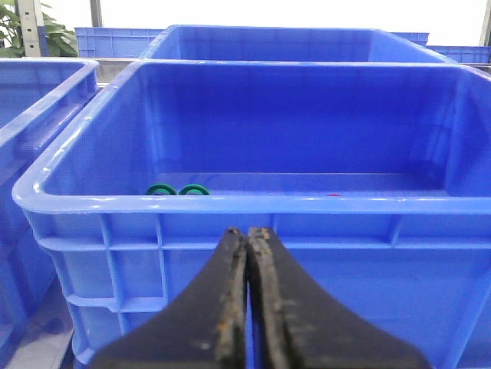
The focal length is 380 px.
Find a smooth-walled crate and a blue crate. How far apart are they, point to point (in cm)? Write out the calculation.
Smooth-walled crate: pixel (189, 42), depth ≈ 76.4 cm
Blue crate: pixel (29, 124), depth ≈ 29.4 cm
Difference across the image ≈ 22.6 cm
Depth difference = 76.4 − 29.4 = 47.0 cm
Straight-line distance = √(difference across the image² + depth difference²) = √(22.6² + 47.0²) = 52.2 cm
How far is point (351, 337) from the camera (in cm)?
6.1
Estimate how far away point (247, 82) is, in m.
0.480
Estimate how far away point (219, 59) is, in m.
0.790
